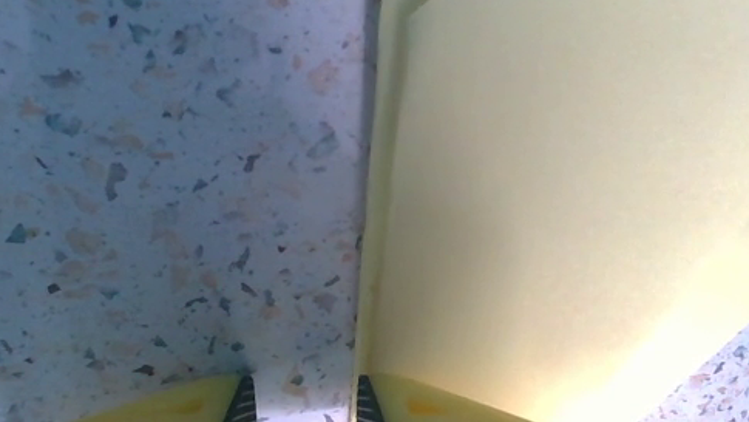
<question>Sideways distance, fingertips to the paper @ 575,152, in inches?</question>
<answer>Right: 1.6 in</answer>
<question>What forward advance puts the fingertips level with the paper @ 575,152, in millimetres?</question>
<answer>Roughly 16 mm</answer>
